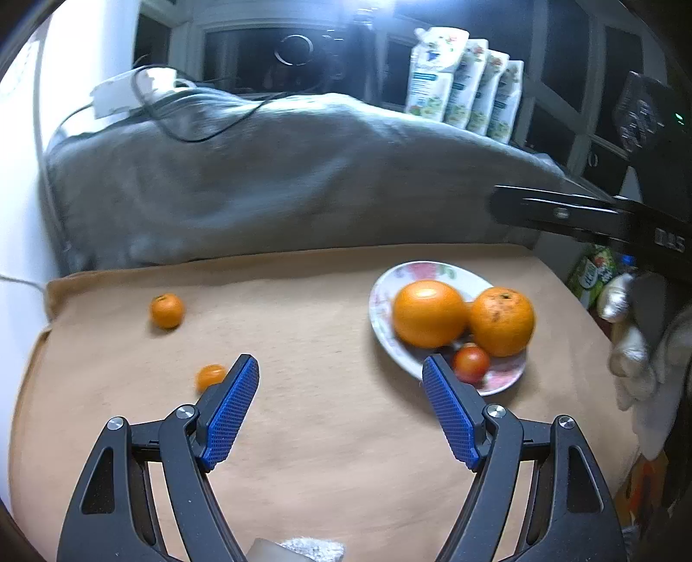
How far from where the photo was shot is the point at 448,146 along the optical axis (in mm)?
278

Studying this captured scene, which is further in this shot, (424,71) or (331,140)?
(424,71)

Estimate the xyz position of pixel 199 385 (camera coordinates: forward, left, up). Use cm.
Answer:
(18.5, 11.5, -8.0)

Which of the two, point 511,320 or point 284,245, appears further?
point 284,245

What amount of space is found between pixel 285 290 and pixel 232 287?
61 mm

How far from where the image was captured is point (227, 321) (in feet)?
0.820

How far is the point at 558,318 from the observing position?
0.304 metres

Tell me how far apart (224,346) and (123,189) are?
0.216 meters

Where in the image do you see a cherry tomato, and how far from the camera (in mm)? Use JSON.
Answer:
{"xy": [472, 364], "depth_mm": 194}

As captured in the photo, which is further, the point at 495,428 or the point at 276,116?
the point at 276,116

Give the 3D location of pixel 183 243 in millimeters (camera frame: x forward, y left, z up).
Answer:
(259, 177, 50)

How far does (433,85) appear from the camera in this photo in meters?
0.368

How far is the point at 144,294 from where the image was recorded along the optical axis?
253 mm

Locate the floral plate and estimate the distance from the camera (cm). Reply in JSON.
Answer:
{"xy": [385, 333], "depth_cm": 23.1}

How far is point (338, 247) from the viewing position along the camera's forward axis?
32.7 cm

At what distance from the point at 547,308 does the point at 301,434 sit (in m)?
0.385

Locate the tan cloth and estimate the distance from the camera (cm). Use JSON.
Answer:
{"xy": [312, 454], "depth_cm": 16.7}

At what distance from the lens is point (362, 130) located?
0.244 meters

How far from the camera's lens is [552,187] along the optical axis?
1.159ft

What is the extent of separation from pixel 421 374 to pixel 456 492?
10.5cm
